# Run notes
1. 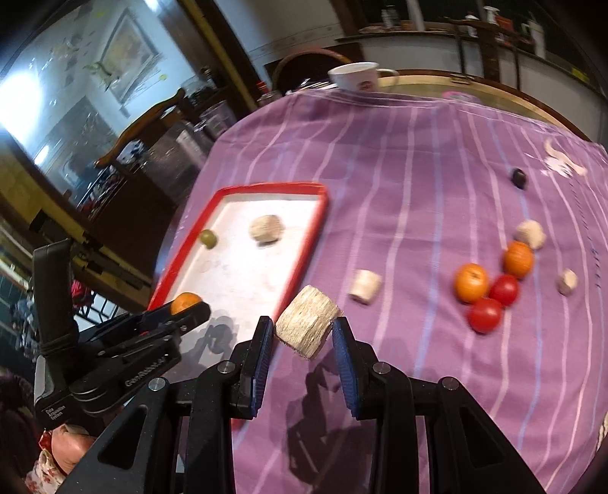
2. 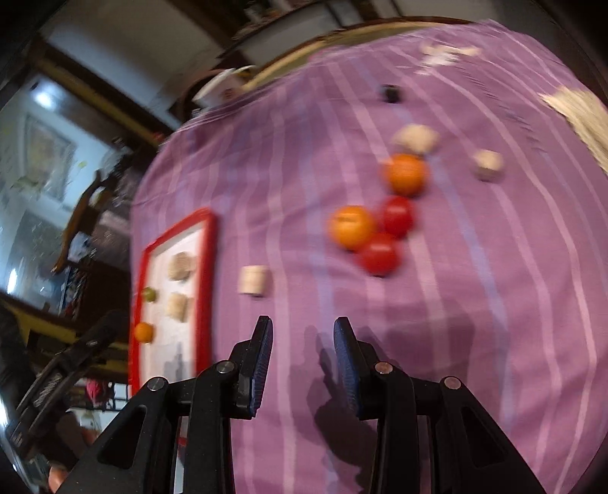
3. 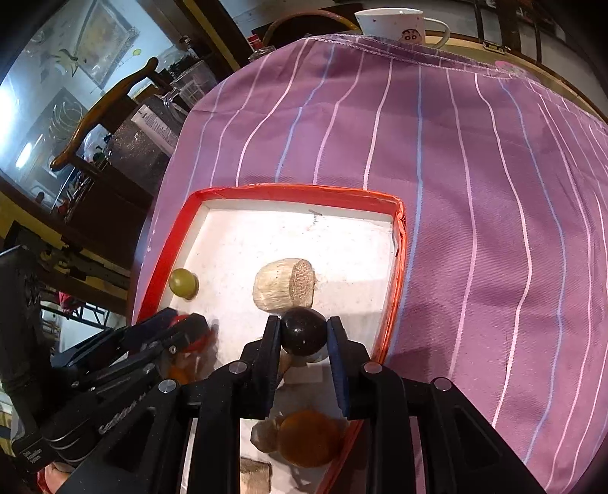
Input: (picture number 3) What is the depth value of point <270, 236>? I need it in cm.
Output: 19.0 centimetres
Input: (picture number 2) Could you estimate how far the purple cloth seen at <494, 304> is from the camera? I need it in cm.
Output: 11.4 centimetres
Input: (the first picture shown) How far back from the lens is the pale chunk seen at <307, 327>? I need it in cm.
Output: 11.7 centimetres
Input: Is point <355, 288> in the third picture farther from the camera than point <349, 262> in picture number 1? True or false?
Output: False
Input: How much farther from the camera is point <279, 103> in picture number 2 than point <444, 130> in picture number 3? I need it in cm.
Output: 18.1 centimetres
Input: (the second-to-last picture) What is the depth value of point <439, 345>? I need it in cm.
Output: 12.5 centimetres
